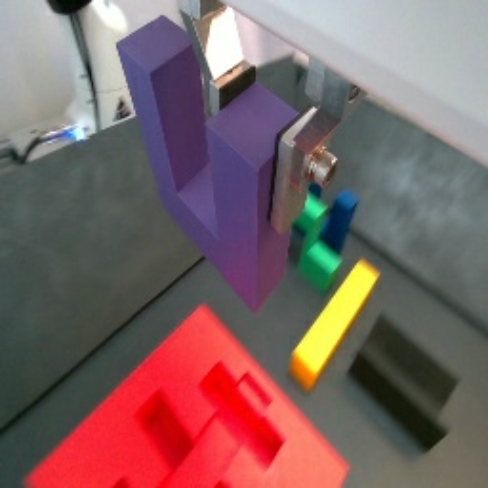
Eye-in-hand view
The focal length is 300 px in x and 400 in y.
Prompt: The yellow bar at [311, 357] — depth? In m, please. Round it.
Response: 0.41 m

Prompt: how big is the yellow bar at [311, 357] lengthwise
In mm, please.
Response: 207 mm

